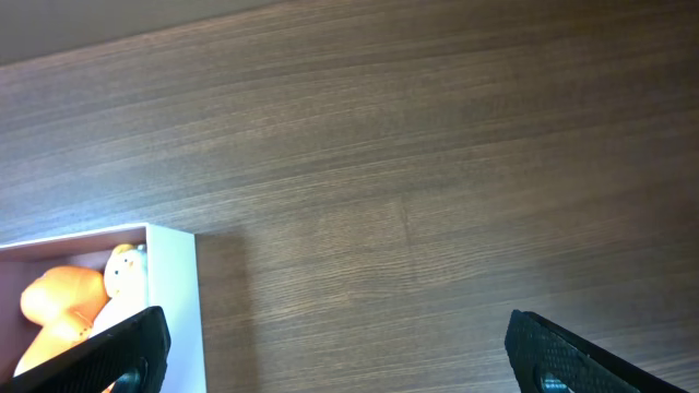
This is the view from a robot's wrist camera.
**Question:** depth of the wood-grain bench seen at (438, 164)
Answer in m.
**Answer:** about 0.404 m

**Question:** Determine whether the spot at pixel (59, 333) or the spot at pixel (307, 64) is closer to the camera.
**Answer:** the spot at pixel (59, 333)

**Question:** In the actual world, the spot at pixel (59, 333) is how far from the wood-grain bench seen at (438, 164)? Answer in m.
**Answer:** about 0.402 m

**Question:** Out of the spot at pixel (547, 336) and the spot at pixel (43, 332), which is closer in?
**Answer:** the spot at pixel (547, 336)

